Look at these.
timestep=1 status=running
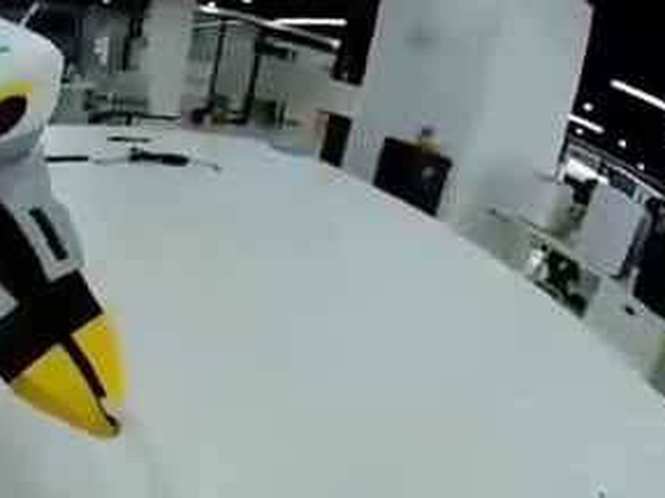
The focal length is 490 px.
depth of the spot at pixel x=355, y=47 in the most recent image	3167 millimetres.
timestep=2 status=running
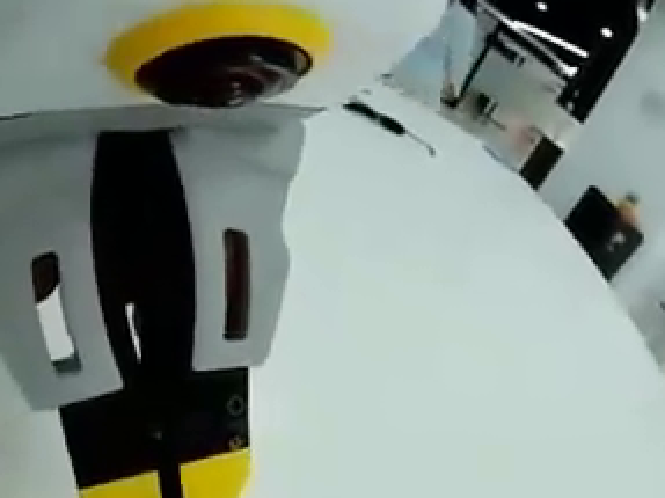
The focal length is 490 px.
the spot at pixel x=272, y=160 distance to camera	120 millimetres.
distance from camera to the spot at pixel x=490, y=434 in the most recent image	386 millimetres.
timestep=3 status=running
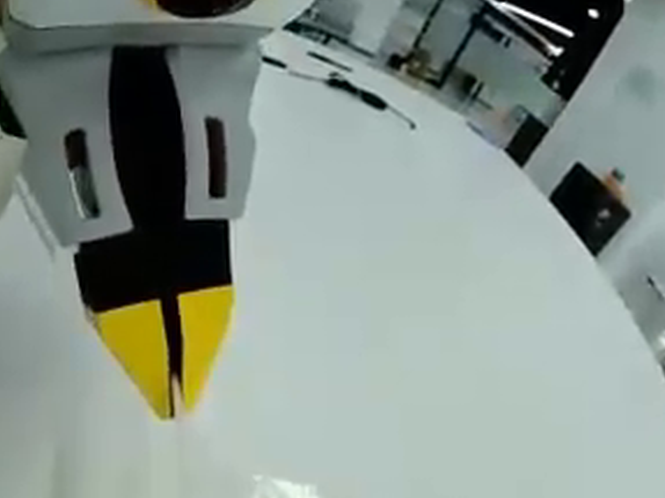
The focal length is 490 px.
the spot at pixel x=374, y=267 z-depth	469 millimetres.
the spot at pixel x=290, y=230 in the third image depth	443 millimetres.
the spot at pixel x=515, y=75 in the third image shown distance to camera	5435 millimetres.
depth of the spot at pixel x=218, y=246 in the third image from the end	660 millimetres.
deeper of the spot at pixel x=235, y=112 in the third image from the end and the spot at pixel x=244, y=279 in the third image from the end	The spot at pixel x=235, y=112 in the third image from the end.
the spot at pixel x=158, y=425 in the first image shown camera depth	302 millimetres.
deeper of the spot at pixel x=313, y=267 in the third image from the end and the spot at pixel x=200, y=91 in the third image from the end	The spot at pixel x=200, y=91 in the third image from the end.
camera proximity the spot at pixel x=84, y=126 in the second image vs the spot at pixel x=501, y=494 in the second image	The spot at pixel x=84, y=126 in the second image.
